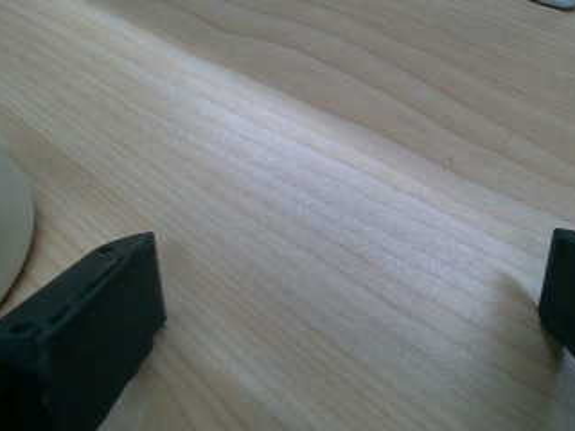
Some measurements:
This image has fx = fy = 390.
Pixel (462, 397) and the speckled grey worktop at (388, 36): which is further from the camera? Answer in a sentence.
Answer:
I'd need a view that shows the speckled grey worktop, and this one doesn't.
